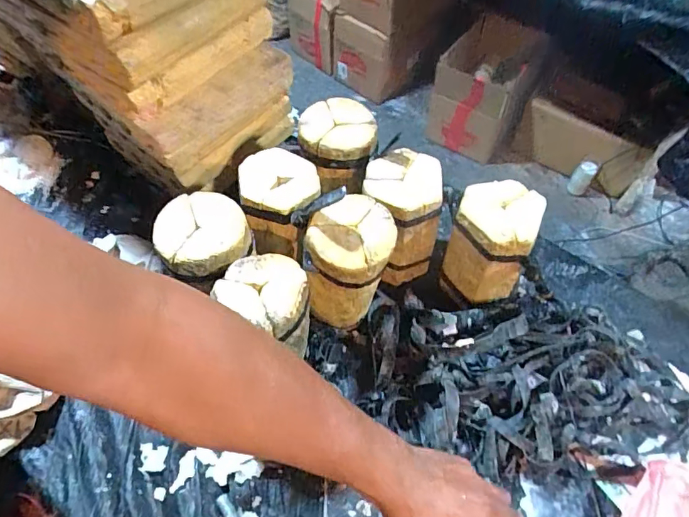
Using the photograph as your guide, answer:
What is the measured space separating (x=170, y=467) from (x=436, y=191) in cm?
39.5

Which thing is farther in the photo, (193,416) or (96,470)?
(96,470)

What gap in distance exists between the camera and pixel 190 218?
18.53 inches

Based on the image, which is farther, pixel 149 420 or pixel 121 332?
pixel 149 420

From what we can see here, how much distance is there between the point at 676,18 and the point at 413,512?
1350mm

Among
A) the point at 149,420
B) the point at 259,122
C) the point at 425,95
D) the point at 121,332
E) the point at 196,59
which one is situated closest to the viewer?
the point at 121,332

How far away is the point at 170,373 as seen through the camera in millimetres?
284

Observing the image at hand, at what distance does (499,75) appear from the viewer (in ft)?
6.377

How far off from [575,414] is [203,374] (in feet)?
1.285

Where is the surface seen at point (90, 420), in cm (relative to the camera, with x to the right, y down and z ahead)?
(-27.3, 17.4, 51.6)

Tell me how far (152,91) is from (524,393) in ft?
1.628

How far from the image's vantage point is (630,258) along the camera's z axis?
4.956ft

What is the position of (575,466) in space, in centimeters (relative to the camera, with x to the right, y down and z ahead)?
(23.8, 21.4, 49.4)

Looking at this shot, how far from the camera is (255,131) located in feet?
2.175

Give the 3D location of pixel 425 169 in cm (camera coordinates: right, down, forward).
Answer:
(8.9, -9.9, 53.1)

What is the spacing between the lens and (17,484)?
103.2cm

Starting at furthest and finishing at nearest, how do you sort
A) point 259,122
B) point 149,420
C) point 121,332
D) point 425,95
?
point 425,95
point 259,122
point 149,420
point 121,332

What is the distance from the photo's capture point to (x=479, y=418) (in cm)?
50.2

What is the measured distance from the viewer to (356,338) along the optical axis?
578 mm

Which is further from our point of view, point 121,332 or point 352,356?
point 352,356

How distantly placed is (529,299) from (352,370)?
0.245 m

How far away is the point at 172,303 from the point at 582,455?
0.443 metres

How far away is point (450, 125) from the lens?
1.759 m
